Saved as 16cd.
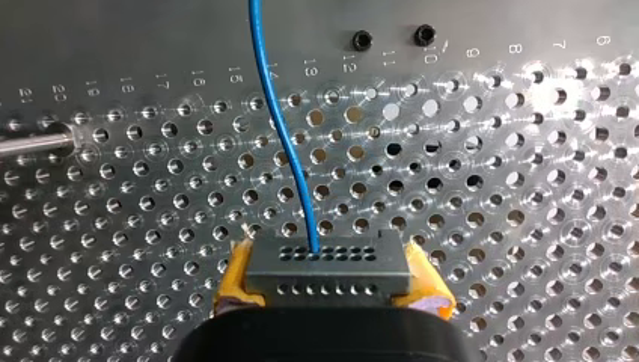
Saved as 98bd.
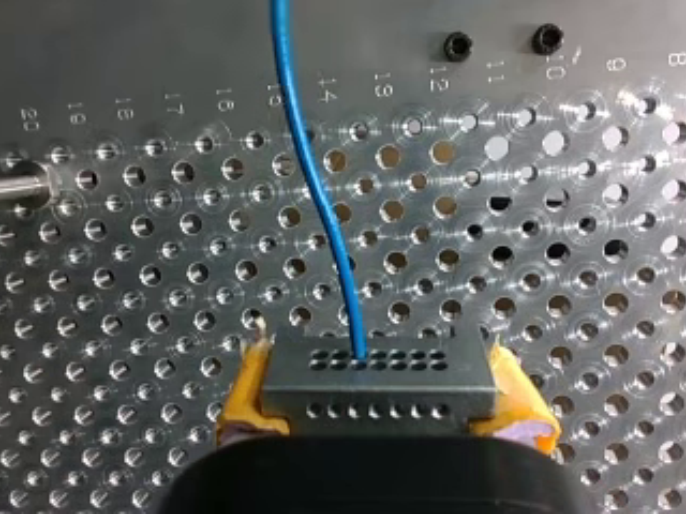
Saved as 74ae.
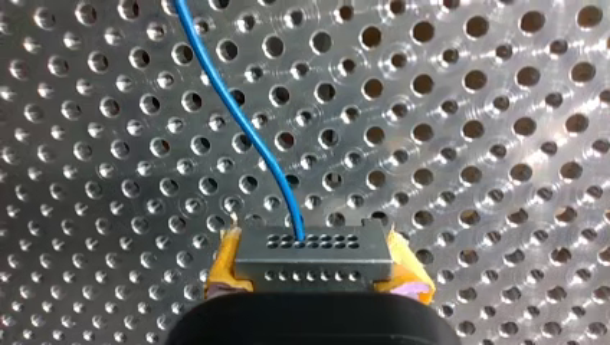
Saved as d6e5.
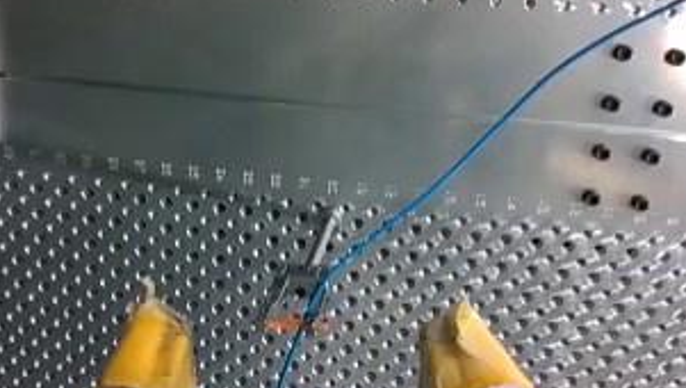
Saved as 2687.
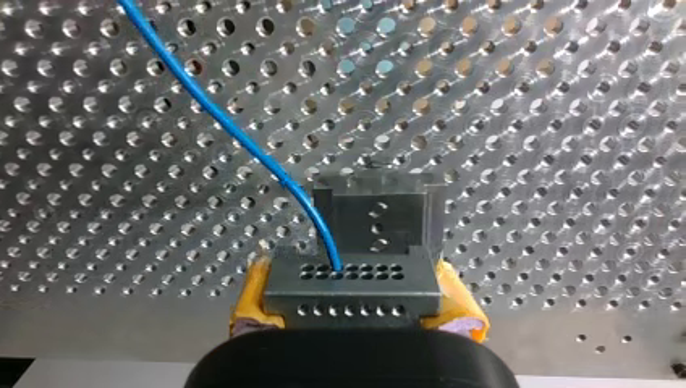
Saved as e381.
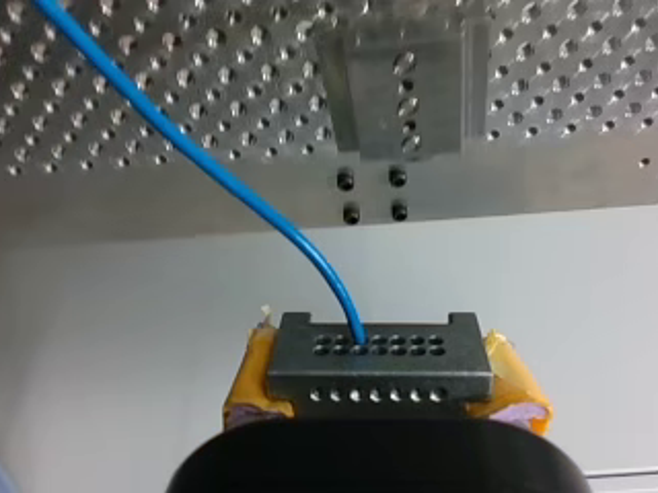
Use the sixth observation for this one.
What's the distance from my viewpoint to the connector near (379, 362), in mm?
about 122 millimetres

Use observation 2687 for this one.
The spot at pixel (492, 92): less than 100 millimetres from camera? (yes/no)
no

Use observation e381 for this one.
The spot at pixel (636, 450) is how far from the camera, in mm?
about 689 millimetres

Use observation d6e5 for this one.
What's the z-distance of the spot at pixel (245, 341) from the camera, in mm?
about 516 millimetres

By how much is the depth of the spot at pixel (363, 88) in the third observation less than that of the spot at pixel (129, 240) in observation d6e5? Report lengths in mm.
320 millimetres

